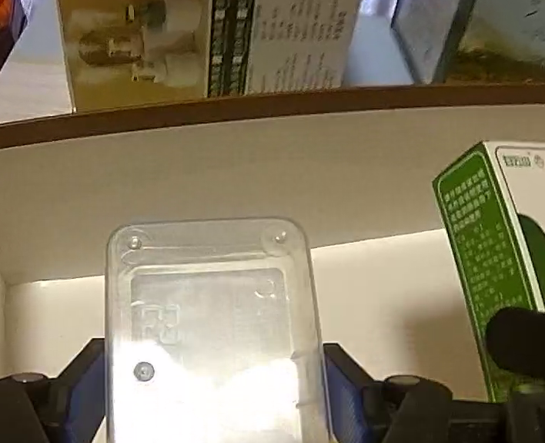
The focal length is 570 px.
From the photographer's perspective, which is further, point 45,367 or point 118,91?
point 118,91

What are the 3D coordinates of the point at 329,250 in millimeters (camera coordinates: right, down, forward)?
(33, 16, 332)

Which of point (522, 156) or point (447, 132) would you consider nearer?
point (522, 156)

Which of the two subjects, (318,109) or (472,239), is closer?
(472,239)

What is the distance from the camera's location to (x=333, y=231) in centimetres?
31.9

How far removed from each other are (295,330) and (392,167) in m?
0.168

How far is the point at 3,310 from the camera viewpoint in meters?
0.276

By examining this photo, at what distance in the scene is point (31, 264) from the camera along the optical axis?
0.920 ft

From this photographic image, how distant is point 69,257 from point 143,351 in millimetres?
169

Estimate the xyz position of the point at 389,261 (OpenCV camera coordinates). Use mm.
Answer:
(69, 23, 332)

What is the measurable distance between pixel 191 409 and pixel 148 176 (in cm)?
14.4

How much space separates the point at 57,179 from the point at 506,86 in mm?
215

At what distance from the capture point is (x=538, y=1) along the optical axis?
32.8cm

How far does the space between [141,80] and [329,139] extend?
14.9 centimetres

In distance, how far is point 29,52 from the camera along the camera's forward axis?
41.0cm

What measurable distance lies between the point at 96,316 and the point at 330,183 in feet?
0.457

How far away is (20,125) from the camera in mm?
210

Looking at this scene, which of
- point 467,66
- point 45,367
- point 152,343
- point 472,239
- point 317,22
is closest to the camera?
point 152,343

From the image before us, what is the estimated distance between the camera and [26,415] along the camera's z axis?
0.084 meters

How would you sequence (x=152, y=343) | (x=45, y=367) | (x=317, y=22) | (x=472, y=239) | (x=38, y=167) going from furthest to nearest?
(x=317, y=22), (x=45, y=367), (x=38, y=167), (x=472, y=239), (x=152, y=343)

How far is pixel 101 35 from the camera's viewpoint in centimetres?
31.5

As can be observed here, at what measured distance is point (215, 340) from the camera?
0.440 feet

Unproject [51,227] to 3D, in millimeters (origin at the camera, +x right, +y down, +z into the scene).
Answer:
(-105, 3, 260)
